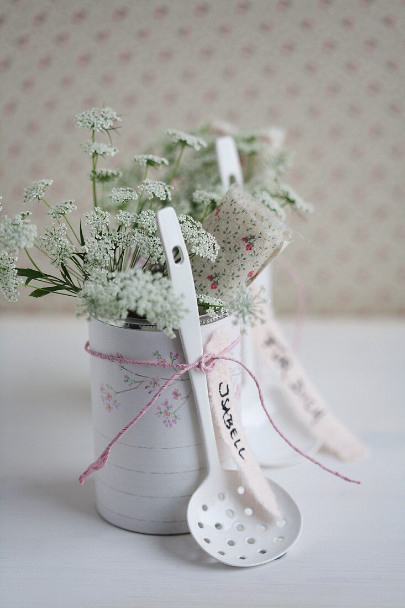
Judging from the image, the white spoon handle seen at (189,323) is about 13.1 centimeters long.
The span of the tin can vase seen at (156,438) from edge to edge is 7.7 centimeters.
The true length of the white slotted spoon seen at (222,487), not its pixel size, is 19.0 centimeters.
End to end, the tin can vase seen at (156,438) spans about 11.0 centimeters.
